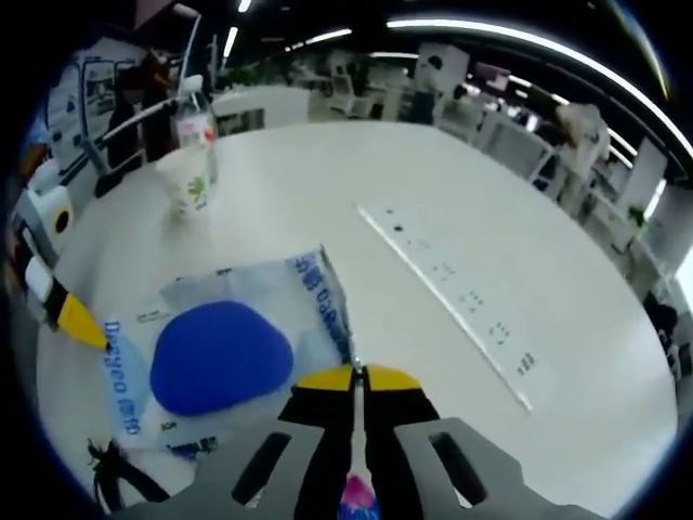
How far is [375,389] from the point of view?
0.081 metres

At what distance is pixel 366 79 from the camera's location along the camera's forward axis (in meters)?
3.672

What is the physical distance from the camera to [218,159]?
357 millimetres

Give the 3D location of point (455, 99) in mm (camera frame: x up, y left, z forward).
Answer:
(1793, -1058, 1848)

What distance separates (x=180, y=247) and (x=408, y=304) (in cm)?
24.4

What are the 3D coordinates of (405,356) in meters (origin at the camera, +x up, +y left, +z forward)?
(-0.068, -0.035, 0.156)

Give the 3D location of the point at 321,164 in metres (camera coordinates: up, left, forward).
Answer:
(0.169, 0.062, 0.358)

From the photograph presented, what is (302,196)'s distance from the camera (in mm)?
281

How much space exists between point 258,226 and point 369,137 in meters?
0.420

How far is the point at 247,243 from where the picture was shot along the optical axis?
0.214 m

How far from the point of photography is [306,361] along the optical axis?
14.3 centimetres

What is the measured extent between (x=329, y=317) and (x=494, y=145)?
1363mm

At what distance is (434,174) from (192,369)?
0.448m

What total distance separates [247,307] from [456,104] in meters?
2.716

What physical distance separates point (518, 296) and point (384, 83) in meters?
5.063

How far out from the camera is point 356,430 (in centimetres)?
12.0

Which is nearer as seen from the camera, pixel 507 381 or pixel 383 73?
pixel 507 381

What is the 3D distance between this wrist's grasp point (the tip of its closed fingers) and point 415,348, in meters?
0.048

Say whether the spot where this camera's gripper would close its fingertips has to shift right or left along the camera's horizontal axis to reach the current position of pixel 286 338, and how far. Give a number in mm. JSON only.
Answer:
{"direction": "left", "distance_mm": 61}

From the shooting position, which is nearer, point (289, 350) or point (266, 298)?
point (289, 350)

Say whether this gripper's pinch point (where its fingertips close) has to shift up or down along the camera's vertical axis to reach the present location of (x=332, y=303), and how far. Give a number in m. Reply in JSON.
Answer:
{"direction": "up", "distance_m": 0.026}

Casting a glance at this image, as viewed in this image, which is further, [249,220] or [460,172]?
[460,172]

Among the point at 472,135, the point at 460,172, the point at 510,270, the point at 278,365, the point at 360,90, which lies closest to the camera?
the point at 278,365

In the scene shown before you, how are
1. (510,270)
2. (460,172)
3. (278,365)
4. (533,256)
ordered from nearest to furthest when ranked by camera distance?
(278,365), (510,270), (533,256), (460,172)

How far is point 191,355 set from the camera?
11.8cm

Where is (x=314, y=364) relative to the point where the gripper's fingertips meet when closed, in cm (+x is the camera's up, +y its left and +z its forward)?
(-1.2, 4.0, 1.4)

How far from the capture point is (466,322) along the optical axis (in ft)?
0.596
